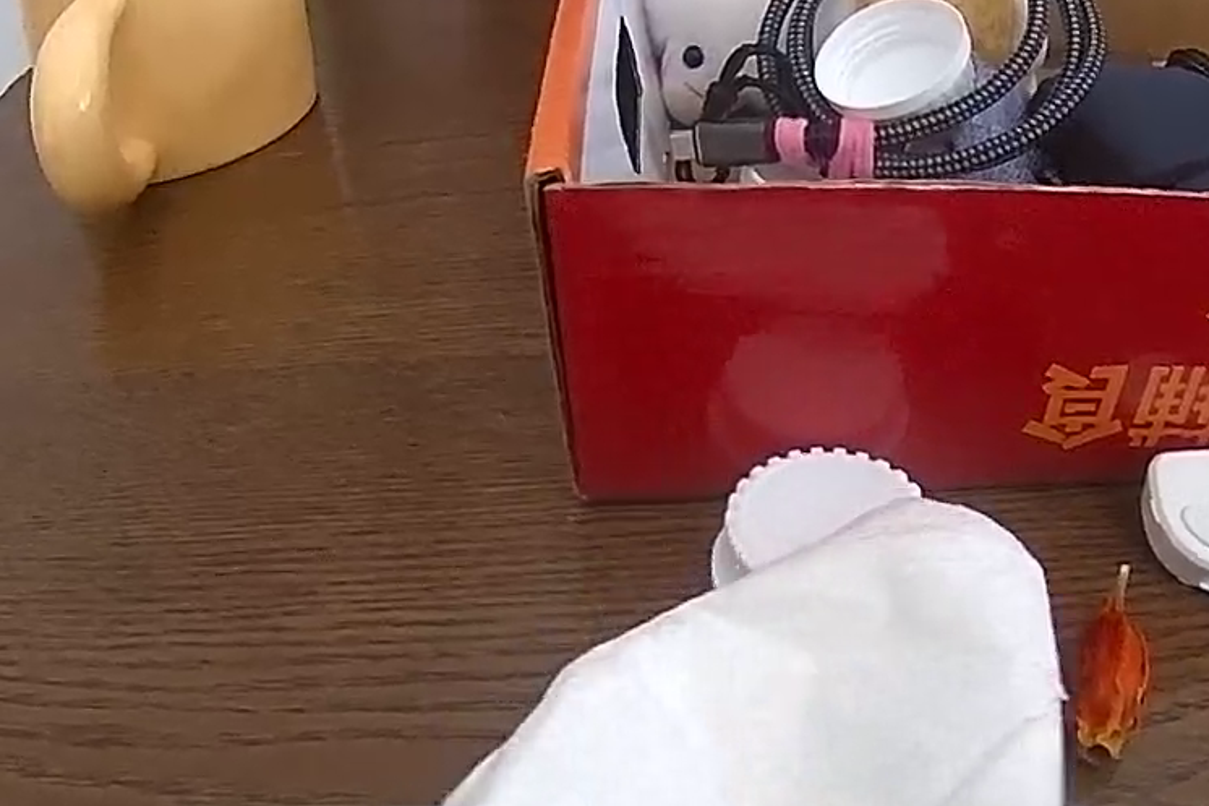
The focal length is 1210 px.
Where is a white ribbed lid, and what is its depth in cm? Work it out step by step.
Location: (807, 492)
Edge pixels: (717, 536), (883, 461)
Span in the image = √((883 − 717)² + (536 − 461)²) = 182 px
Real span ≈ 3.4 cm
Depth = focal length × real span ÷ span in the image = 1210 × 3.4 ÷ 182 = 22.6 cm
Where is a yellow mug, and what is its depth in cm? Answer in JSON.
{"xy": [167, 38], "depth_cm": 31.0}
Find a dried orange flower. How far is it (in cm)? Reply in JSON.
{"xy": [1115, 686], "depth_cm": 19.4}
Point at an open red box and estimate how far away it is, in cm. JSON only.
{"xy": [1091, 362], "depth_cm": 21.5}
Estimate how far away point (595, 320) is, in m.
0.203
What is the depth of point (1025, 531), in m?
0.232
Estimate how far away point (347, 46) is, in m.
0.421
